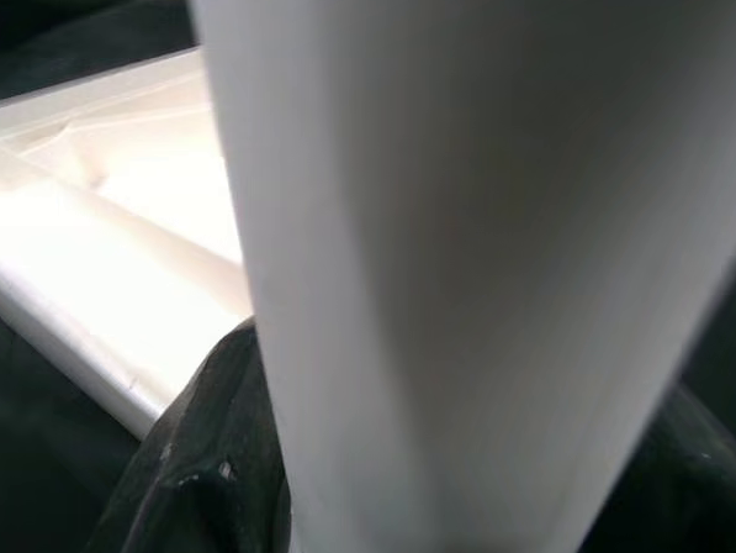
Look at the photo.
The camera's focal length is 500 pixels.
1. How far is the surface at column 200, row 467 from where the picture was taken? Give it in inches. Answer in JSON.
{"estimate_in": 2.2}
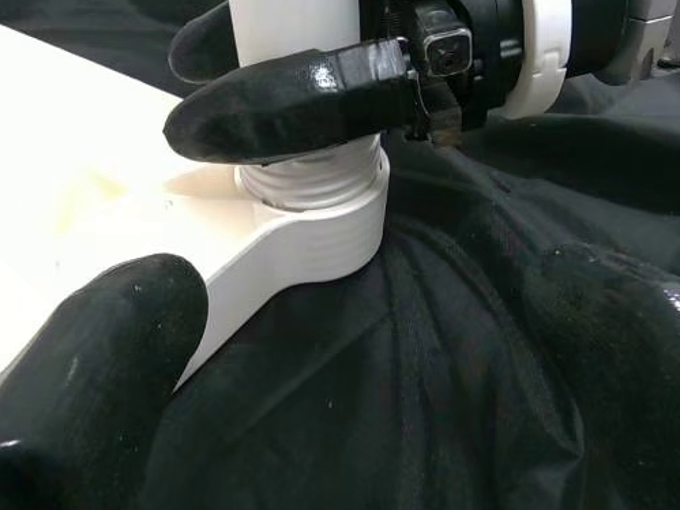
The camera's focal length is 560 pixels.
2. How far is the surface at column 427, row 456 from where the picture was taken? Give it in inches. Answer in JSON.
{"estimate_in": 6.6}
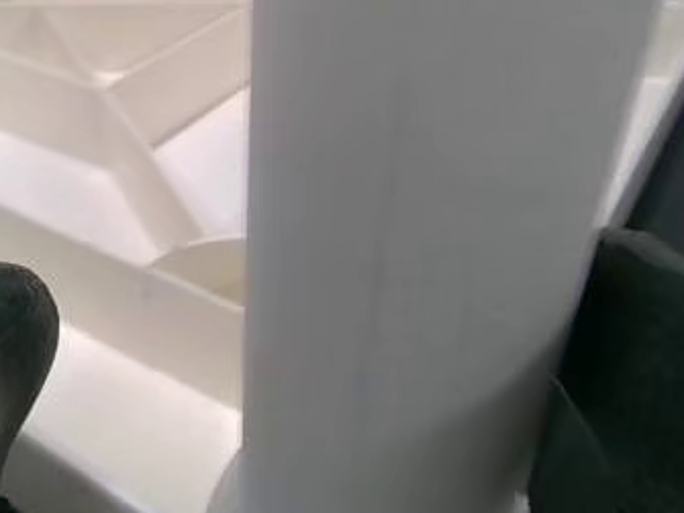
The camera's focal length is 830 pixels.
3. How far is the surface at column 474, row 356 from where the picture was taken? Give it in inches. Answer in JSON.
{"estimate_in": 3.1}
